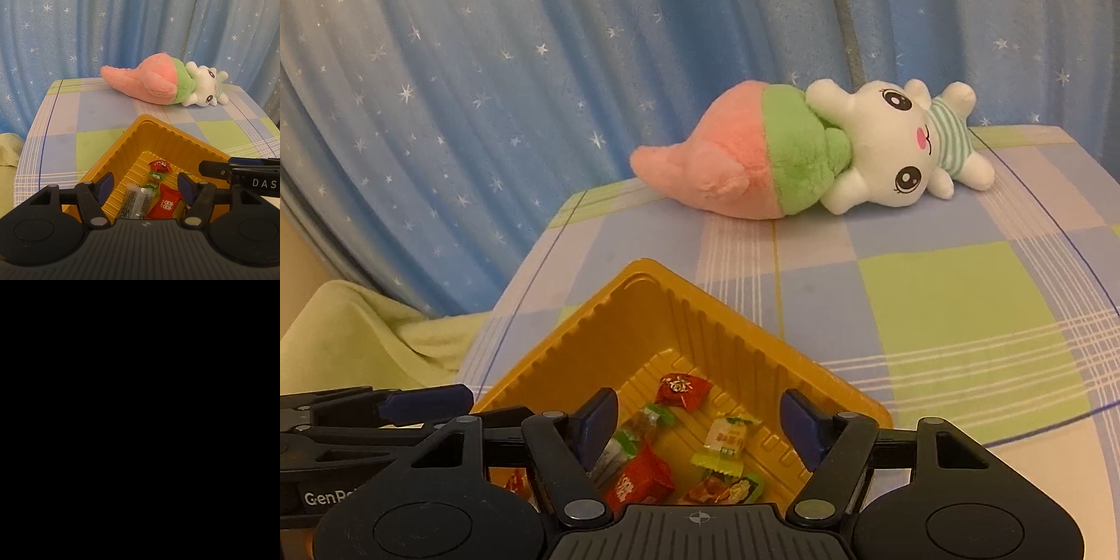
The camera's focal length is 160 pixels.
Please tell me the depth of the wrapped snacks at (165,204) as seen from the camera.
(A) 0.121 metres
(B) 0.223 metres
(B)

what's the real distance the blue star-speckled curtain at (42,54) to the orange plastic tray at (118,151)
(A) 1.055 metres
(B) 0.224 metres
(C) 0.487 metres
(D) 2.288 metres
(C)

I'd like the distance from the camera to the blue star-speckled curtain at (42,54).
(A) 0.105 metres
(B) 0.214 metres
(C) 0.432 metres
(C)

Is the point at (259,204) at a shallower depth than the orange plastic tray at (118,151)?
(A) No
(B) Yes
(B)

What depth does the camera see the point at (134,243) at?
(A) 0.026 metres
(B) 0.049 metres
(C) 0.014 metres
(D) 0.007 metres
(B)

How far from the wrapped snacks at (165,204) is the point at (67,158)?
(A) 0.302 metres
(B) 0.130 metres
(C) 0.198 metres
(C)

The point at (259,204) and the point at (64,68): distance?
(A) 0.619 metres
(B) 0.316 metres
(A)

how far away is the point at (67,158) from the camera in this shot
(A) 0.288 metres
(B) 0.553 metres
(A)

